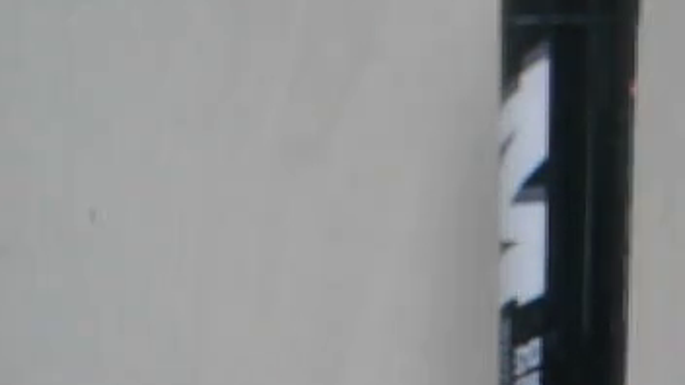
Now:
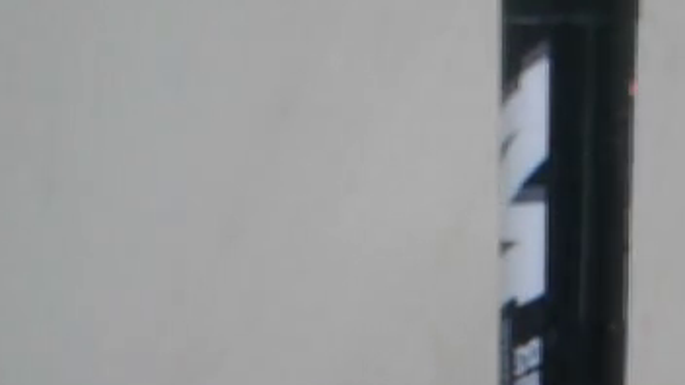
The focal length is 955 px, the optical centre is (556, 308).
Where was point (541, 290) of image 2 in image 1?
moved
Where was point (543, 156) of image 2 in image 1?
moved
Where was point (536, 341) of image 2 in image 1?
moved
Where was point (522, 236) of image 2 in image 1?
moved
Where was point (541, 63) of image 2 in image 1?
moved
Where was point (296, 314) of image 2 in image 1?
out of view
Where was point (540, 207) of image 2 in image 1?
moved
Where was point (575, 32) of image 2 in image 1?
moved
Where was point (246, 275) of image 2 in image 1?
out of view
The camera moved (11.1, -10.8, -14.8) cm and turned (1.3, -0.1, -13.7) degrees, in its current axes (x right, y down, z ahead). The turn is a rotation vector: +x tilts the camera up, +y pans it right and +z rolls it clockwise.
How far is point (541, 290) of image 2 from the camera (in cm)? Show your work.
Match in image 1: it moved, so can't triangulate
Estimated depth ≈ 9.5 cm
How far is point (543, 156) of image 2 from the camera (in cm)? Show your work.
Match in image 1: it moved, so can't triangulate
Estimated depth ≈ 9.3 cm
